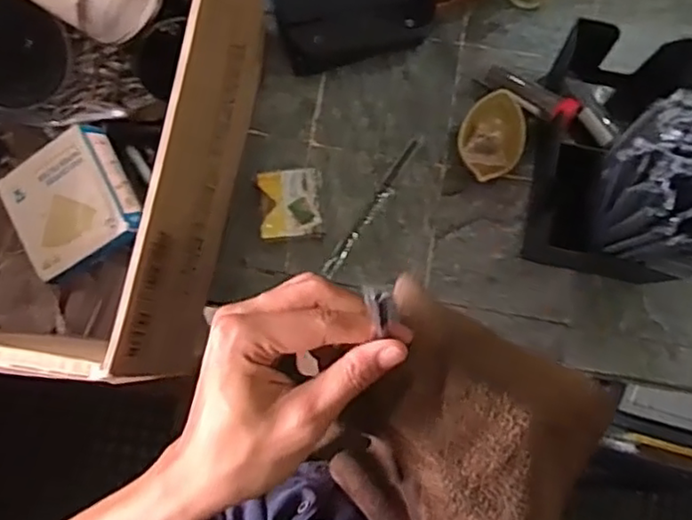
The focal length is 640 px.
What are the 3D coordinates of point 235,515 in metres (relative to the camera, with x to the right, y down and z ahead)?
(-0.095, 0.217, 0.559)

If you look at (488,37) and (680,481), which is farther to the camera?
(680,481)

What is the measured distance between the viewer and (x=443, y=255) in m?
0.695

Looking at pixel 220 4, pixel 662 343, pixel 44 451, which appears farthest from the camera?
pixel 44 451

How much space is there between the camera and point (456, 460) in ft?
1.121

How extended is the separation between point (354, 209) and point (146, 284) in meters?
0.296

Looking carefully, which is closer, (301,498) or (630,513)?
(301,498)

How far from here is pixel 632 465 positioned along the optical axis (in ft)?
5.180

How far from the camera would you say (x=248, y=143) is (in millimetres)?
712

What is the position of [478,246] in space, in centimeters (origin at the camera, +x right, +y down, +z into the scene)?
(14.3, -1.5, 69.9)

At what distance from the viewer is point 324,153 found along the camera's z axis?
723mm

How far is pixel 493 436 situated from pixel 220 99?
14.31 inches

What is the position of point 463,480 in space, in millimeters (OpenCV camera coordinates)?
(61, 114, 340)

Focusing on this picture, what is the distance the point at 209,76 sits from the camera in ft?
1.675

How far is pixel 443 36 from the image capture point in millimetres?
736

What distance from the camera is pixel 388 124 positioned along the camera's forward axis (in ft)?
2.336

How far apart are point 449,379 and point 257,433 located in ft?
0.347

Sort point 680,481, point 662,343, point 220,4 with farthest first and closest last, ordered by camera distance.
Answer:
1. point 680,481
2. point 662,343
3. point 220,4

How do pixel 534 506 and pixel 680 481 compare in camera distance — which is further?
pixel 680 481

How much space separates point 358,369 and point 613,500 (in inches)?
59.99

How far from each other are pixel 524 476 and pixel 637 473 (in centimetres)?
142.6

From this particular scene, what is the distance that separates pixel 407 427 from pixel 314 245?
1.229ft

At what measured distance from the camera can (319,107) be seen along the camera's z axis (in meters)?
0.723
